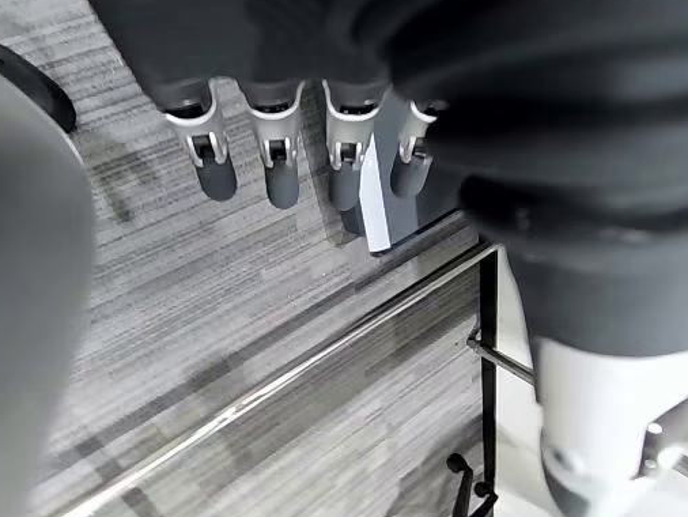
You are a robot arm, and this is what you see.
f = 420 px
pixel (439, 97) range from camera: 6.2 cm
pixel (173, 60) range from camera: 8.9 cm
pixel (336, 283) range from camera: 81.6 cm
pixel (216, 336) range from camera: 71.2 cm
